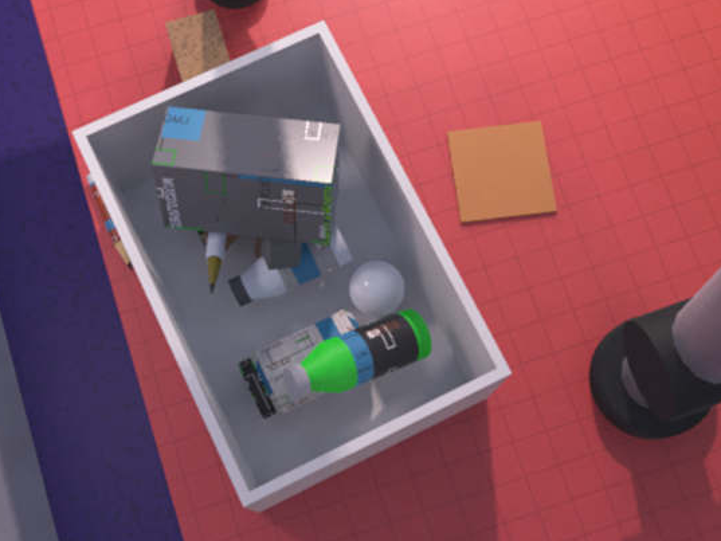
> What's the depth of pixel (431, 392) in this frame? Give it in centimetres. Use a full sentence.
From where the picture was taken, pixel (431, 392) is about 110.7cm away.
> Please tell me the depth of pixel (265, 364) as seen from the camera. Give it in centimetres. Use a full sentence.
From the lens, pixel (265, 364) is about 104.6cm away.
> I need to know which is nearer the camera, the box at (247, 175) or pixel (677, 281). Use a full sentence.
Comparing how far the box at (247, 175) and pixel (677, 281) are from the camera, the nearer is the box at (247, 175).
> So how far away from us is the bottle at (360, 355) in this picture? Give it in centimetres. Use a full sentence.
The bottle at (360, 355) has a depth from the camera of 99.4cm.
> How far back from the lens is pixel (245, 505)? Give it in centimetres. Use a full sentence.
In camera coordinates, pixel (245, 505) has a depth of 91.3cm.
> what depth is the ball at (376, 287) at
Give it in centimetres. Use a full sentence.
In camera coordinates, the ball at (376, 287) has a depth of 107.6cm.
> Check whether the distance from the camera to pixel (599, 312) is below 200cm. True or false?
true
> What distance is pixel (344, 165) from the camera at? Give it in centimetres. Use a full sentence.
The distance between the lens and pixel (344, 165) is 116.6cm.
